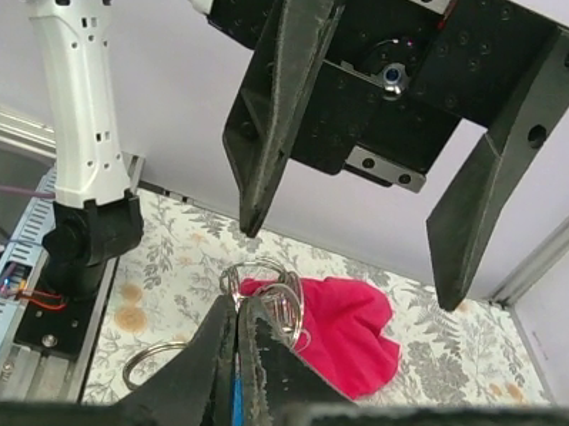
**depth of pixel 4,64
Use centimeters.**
about 78.7 centimeters

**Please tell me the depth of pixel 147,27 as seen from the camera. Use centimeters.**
about 76.7 centimeters

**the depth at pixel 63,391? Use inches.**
about 21.7 inches

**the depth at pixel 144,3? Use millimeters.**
about 748 millimeters

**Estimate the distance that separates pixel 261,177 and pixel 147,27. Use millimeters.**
about 642 millimeters

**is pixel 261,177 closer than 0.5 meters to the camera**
yes

